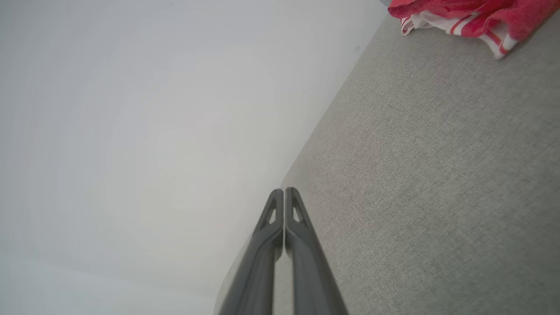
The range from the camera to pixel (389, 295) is 16 cm.
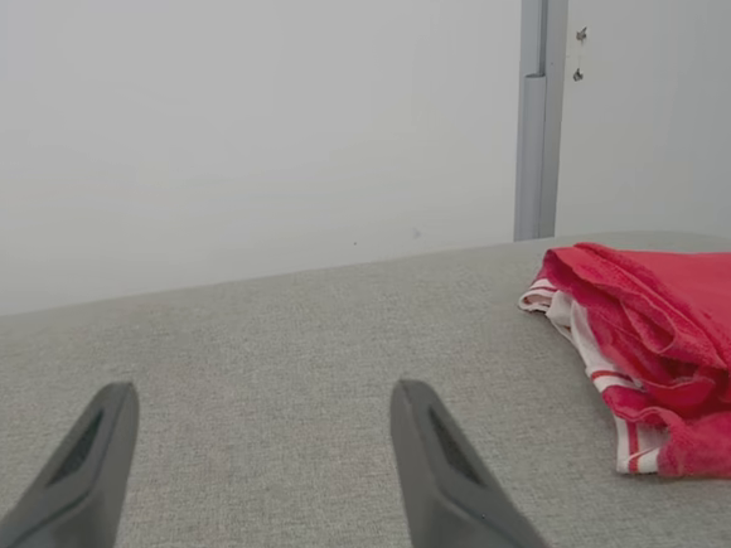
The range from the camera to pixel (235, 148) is 62 cm.
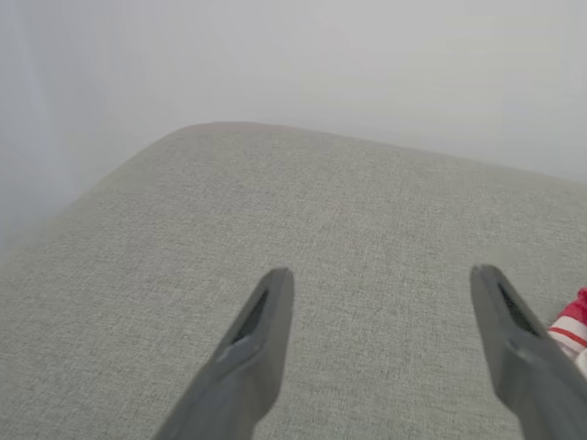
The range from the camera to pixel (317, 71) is 56 cm.
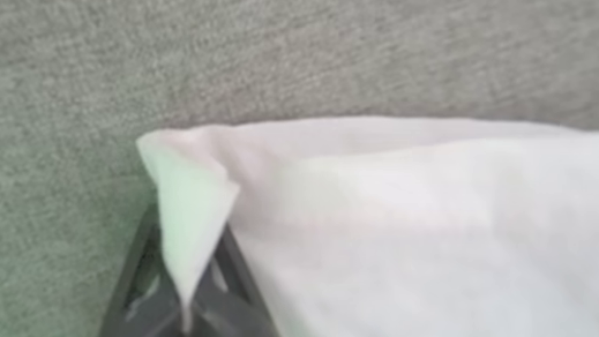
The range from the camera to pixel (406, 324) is 10 cm.
